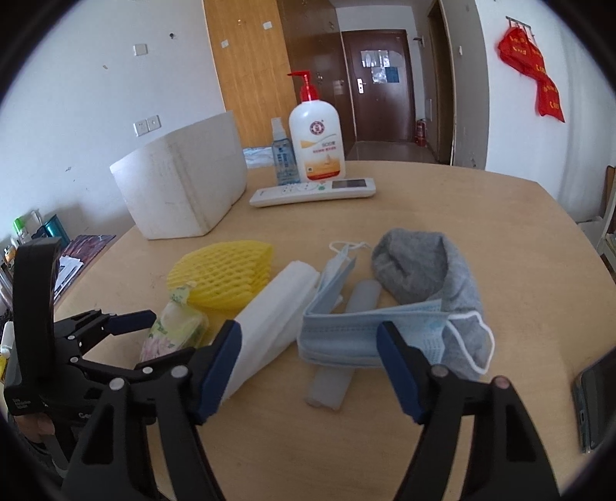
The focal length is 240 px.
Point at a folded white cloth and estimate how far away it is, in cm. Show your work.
Position in the image: (277, 320)
Opposite edges: (242, 310), (283, 350)
Size in pixels = √((283 − 242)² + (350 − 310)²) = 57 px
True size ≈ 4.0 cm
Distance from the camera = focal length × true size ÷ size in pixels = 240 × 4.0 ÷ 57 = 16.8 cm
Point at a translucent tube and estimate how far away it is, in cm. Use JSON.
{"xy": [331, 389], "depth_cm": 13.1}
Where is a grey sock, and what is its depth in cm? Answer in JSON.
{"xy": [424, 266], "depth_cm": 15.1}
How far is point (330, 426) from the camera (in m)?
0.118
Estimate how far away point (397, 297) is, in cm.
17.7
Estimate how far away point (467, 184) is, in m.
0.328
